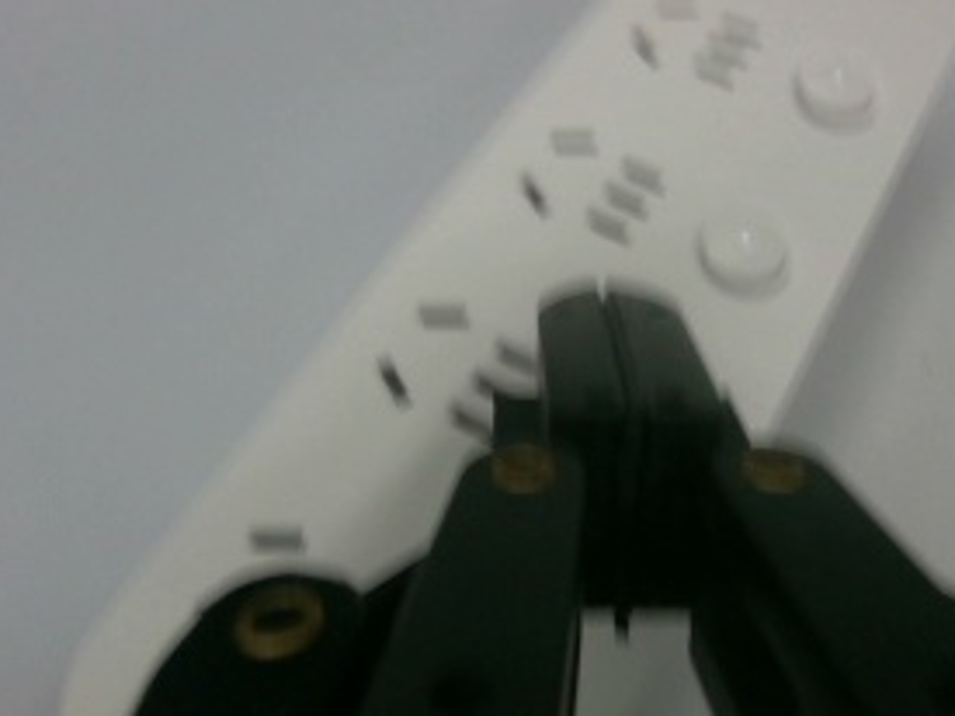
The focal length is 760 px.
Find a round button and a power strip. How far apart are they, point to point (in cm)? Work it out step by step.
Round button: pixel (741, 245), depth ≈ 12.7 cm
Power strip: pixel (685, 168), depth ≈ 13.7 cm
Gap across the image ≈ 1.7 cm
Depth gap = 13.7 - 12.7 = 1.0 cm
Distance = √(gap across the image² + depth gap²) = √(1.7² + 1.0²) = 2.0 cm
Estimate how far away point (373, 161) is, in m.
0.178
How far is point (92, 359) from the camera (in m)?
0.155
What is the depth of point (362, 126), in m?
0.183
